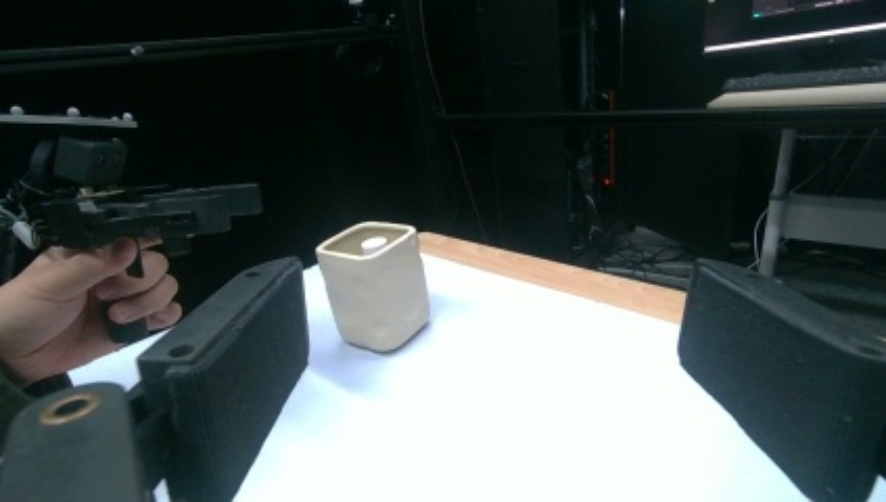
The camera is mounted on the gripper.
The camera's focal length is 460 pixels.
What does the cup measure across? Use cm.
That'd be about 9.5 centimeters.
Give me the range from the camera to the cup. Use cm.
Close to 41.6 centimeters.
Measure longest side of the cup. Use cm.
13.9 centimeters end to end.
